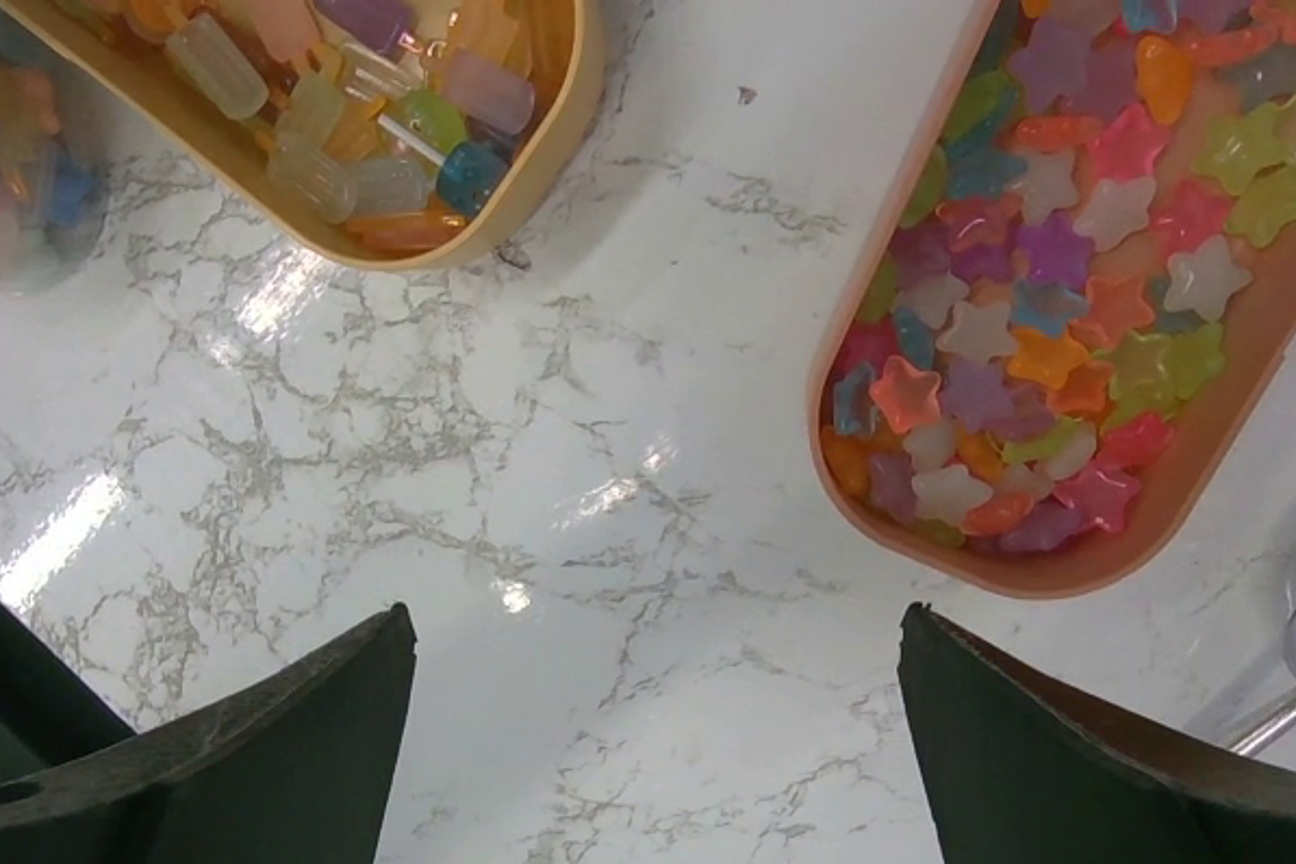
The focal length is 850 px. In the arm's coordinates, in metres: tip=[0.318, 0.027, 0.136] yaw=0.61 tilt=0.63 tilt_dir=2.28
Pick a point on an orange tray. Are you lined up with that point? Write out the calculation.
Orange tray: pixel (1294, 265)
Spot straight below the gripper: (688, 493)
Gap right in the image ≈ 0.154 m
Gap up in the image ≈ 0.067 m
Image right, in the arm's axes = (cos(yaw), sin(yaw)) = (cos(0.61), sin(0.61)) = (0.820, 0.573)
Image up, in the arm's axes = (-sin(yaw), cos(yaw)) = (-0.573, 0.820)
Move = gap right × image right + gap up × image up = 0.154 × (0.820, 0.573) + 0.067 × (-0.573, 0.820) = (0.088, 0.143) m
Target = tip + move = (0.318, 0.027) + (0.088, 0.143) = (0.406, 0.170) m
Length of the move = √(0.088² + 0.143²) = 0.168 m
Lined up (within 0.02 m)? 0.168 ≥ 0.02, so no
